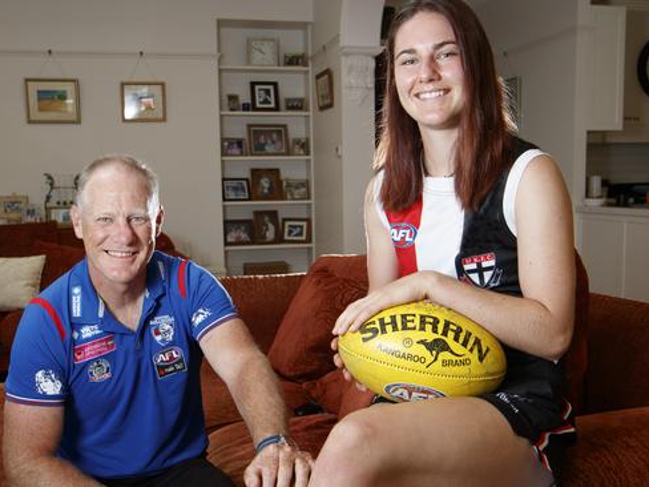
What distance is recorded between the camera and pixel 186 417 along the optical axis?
1.43 metres

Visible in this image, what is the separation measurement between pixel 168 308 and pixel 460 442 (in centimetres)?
74

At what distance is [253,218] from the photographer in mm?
6097

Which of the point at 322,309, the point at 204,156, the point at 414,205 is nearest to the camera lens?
the point at 414,205

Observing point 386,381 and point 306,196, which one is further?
point 306,196

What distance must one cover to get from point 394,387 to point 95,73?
17.0 feet

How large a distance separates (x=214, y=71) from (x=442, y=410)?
5160 millimetres

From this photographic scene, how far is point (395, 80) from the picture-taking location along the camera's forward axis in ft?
4.15

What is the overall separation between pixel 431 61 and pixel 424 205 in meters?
0.28

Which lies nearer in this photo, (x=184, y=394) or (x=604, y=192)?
(x=184, y=394)

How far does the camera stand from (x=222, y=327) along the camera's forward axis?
1.43 metres

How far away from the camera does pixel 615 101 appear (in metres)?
4.82

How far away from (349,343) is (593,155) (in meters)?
5.39

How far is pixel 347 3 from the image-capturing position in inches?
184

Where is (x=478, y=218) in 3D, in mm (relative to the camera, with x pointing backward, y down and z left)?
(-1179, -45, -280)

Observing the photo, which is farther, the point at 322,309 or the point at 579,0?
the point at 579,0

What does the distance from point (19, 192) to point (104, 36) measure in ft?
5.07

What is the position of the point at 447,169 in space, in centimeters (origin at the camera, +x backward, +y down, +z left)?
(-127, -15, -24)

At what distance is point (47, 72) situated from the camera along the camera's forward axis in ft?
17.8

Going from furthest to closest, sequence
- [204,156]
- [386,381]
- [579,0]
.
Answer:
[204,156]
[579,0]
[386,381]

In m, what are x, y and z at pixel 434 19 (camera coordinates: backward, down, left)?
(-1.17, -0.41, -0.20)

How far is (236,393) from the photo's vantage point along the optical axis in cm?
137

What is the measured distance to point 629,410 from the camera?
1423 mm
